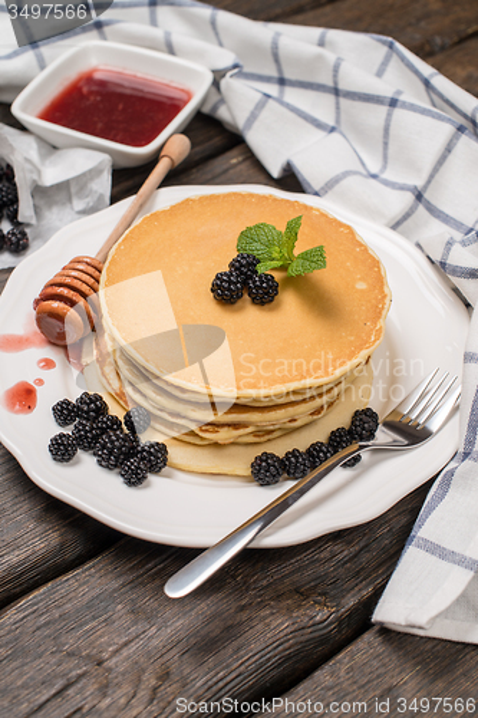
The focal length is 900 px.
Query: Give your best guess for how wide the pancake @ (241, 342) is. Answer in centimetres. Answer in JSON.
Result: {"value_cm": 13.8}
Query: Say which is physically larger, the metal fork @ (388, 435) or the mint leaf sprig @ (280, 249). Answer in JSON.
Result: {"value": "metal fork"}
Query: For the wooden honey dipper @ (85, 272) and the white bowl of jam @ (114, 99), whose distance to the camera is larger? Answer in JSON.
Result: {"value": "white bowl of jam"}
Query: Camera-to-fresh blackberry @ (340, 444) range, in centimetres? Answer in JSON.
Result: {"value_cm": 43.2}
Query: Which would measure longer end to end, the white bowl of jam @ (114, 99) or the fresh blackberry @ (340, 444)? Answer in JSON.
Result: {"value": "white bowl of jam"}
